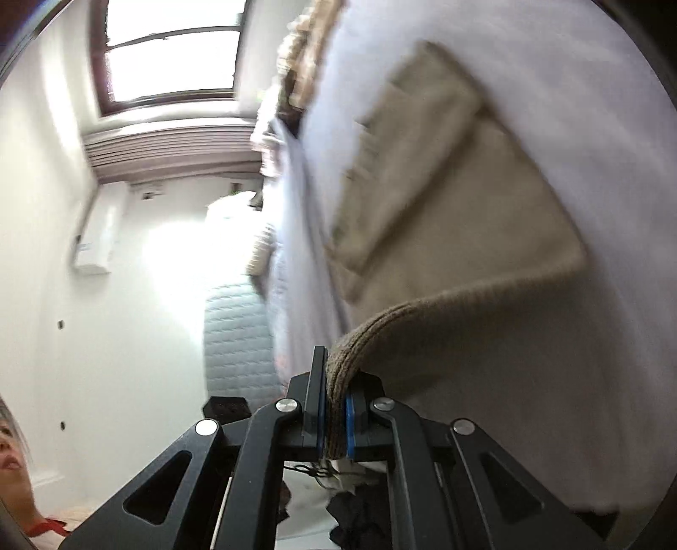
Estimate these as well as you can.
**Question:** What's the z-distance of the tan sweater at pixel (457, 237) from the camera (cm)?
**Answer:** 22.8 cm

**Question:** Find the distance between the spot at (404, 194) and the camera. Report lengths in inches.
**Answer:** 12.2 in

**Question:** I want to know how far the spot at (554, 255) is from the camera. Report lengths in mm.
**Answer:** 132 mm

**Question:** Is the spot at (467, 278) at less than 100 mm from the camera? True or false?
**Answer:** false

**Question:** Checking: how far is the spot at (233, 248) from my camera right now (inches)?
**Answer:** 63.7 in

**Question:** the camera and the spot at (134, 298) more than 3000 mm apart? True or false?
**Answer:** false

